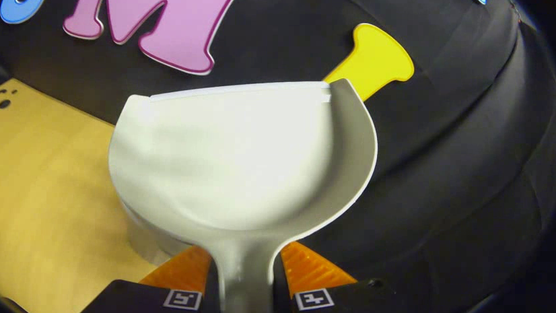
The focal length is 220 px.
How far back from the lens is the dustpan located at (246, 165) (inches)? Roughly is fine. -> 6
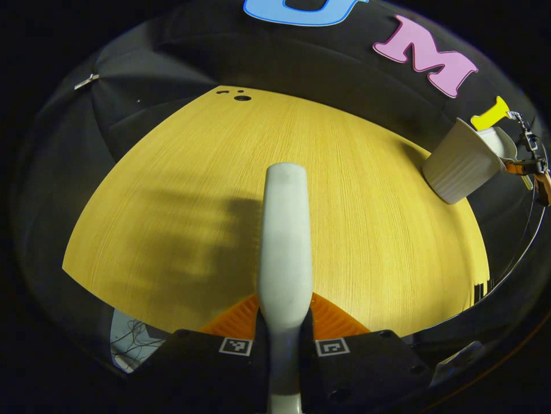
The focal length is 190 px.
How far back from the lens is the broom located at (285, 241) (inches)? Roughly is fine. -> 5
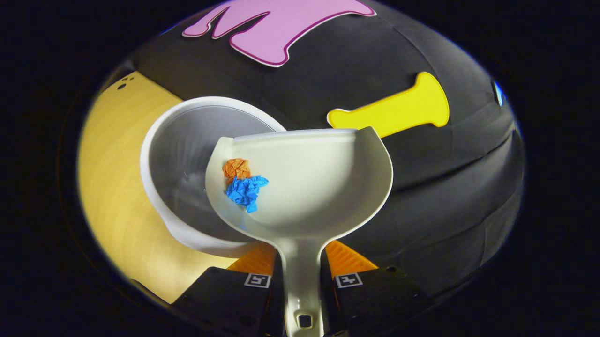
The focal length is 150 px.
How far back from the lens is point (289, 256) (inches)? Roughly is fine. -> 4
